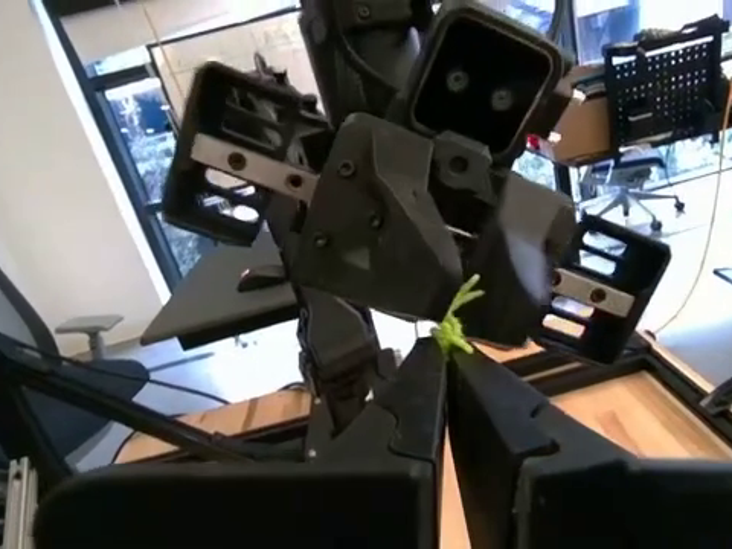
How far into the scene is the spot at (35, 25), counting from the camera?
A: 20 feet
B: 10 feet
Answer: B
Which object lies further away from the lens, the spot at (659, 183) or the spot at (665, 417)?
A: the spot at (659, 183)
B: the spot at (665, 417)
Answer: A
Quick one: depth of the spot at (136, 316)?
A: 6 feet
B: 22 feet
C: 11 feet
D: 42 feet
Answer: C
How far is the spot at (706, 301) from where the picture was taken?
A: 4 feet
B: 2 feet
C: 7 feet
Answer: C
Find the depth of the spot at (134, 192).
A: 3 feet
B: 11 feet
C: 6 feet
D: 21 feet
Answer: B
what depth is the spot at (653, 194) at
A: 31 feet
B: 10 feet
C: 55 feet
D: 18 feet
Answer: B
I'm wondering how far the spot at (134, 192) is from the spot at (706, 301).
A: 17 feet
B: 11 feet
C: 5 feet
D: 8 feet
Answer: B
